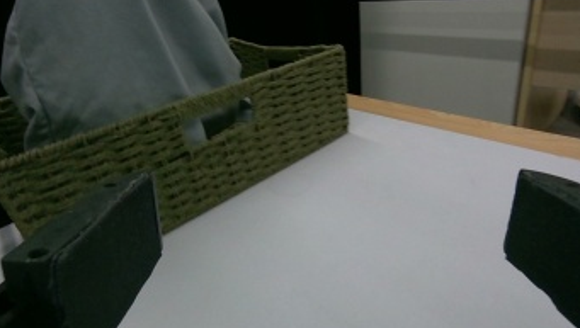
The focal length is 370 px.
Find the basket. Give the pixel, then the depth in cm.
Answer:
(220, 147), 38.0 cm

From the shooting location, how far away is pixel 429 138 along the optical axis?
0.459 metres

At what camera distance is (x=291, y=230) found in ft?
1.126

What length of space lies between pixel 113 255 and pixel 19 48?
0.326 m

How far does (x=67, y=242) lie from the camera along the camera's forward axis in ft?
0.208

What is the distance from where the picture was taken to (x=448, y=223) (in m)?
0.319

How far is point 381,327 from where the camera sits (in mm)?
242

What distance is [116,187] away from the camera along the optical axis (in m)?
0.085

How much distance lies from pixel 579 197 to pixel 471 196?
0.962 ft

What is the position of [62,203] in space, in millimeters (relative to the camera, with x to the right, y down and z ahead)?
(-185, 32, 303)

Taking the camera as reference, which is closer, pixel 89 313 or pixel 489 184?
pixel 89 313

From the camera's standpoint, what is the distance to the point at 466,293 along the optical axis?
25.4cm

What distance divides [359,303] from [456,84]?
1472 mm

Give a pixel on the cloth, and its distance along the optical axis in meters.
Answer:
[111,33], 0.321 meters

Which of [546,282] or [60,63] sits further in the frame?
[60,63]

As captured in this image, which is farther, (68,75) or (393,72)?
(393,72)

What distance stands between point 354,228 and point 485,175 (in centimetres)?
15.5

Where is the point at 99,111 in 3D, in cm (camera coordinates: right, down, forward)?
(-16.9, -4.7, 33.0)

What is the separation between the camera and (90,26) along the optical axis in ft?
1.031
